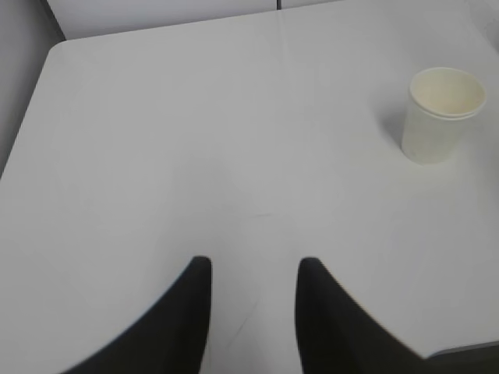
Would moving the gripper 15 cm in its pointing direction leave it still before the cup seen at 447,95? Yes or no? Yes
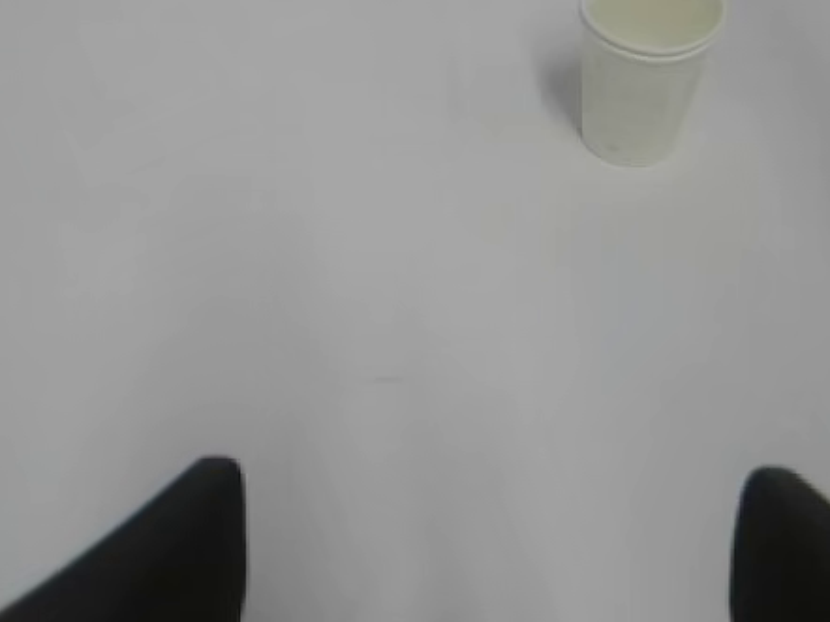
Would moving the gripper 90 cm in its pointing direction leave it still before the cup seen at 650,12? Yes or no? No
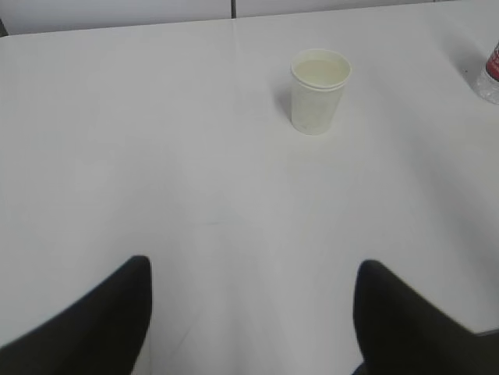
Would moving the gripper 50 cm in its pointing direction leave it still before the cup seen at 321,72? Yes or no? No
